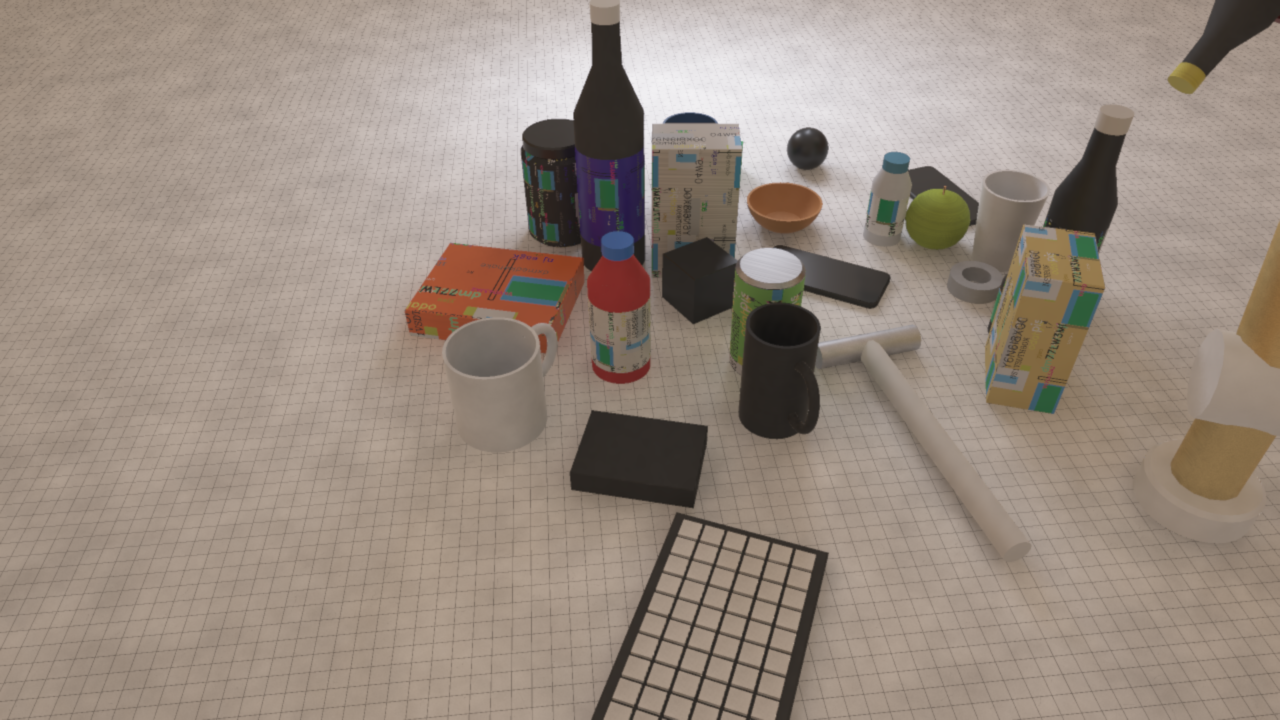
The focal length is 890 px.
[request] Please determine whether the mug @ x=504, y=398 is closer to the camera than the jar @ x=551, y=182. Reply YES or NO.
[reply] YES.
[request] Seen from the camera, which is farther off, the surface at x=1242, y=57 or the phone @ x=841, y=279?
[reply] The surface at x=1242, y=57.
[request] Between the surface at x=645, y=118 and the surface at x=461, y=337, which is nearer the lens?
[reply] The surface at x=461, y=337.
